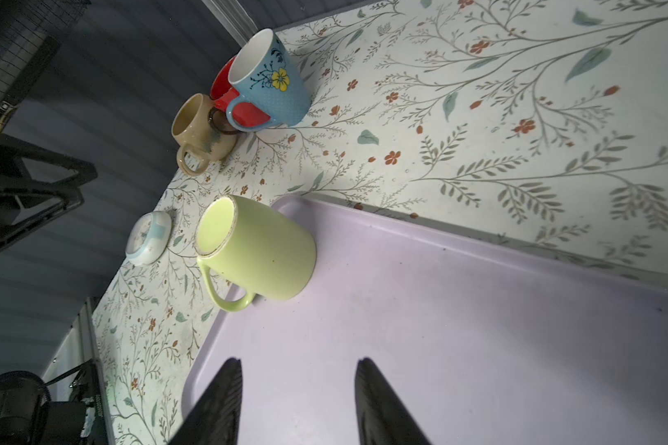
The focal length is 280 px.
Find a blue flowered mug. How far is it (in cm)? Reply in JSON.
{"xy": [265, 76], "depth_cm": 34.4}
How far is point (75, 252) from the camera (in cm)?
61.7
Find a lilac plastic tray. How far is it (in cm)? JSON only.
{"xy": [541, 362], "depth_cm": 16.2}
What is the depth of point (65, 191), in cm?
23.0
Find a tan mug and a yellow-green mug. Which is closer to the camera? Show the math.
Tan mug: pixel (202, 131), depth ≈ 45.1 cm
Yellow-green mug: pixel (254, 246), depth ≈ 23.7 cm
Depths: 23.7 < 45.1
Closer: yellow-green mug
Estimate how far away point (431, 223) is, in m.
0.24
